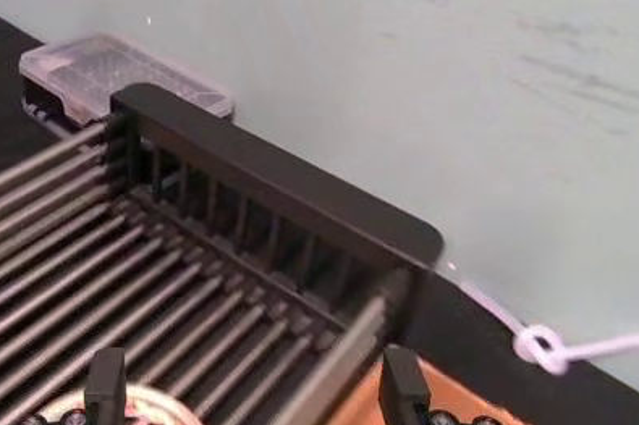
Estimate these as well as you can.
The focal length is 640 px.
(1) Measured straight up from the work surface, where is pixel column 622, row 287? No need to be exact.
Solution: 2 inches
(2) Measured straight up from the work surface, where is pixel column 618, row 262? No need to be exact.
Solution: 3 inches
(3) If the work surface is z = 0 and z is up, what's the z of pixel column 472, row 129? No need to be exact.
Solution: 4 inches
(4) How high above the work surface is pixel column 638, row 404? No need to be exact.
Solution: 0 inches
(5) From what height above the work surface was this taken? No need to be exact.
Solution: 11 inches
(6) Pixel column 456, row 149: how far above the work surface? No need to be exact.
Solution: 4 inches
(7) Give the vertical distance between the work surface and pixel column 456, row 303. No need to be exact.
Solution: 0 inches
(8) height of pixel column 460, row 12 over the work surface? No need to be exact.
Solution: 7 inches
